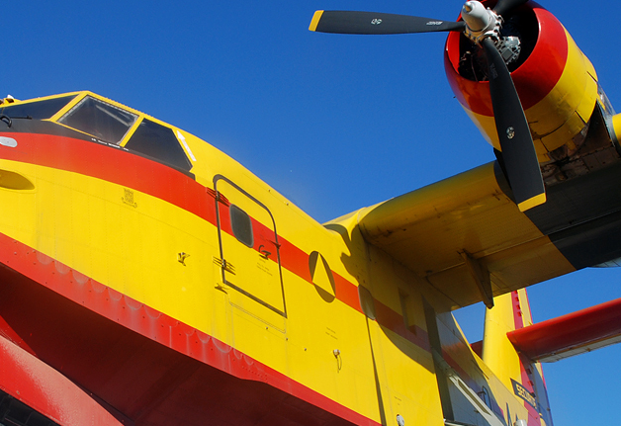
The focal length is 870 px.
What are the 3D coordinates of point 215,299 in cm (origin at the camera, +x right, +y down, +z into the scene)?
(-92, 84, 836)

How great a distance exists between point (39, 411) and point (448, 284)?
23.7 feet

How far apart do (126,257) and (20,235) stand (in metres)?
1.01

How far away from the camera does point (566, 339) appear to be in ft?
48.5

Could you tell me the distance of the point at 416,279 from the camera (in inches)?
487

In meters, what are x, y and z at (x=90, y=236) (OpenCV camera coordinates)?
(-1.91, 0.21, 7.50)

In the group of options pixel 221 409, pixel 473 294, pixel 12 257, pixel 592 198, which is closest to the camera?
pixel 12 257

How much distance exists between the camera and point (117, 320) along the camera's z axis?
729 cm

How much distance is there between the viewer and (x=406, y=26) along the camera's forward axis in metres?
10.1

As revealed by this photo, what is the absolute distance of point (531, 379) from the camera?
53.3 feet

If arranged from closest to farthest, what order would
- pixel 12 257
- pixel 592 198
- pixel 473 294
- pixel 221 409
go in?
pixel 12 257
pixel 221 409
pixel 592 198
pixel 473 294

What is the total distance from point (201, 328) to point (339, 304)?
2.68 meters

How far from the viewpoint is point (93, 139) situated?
8.12 metres

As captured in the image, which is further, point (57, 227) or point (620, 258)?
point (620, 258)

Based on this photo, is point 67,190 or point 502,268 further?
point 502,268

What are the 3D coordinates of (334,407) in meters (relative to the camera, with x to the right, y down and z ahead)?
(0.26, 2.09, 9.26)

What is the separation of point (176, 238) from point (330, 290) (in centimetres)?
262

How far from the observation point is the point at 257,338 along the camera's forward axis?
8627mm

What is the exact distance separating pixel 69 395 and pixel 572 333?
976cm

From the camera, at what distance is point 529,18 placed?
9.43m

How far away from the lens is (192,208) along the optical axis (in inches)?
339

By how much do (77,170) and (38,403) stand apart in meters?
2.07

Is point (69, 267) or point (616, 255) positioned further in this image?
point (616, 255)
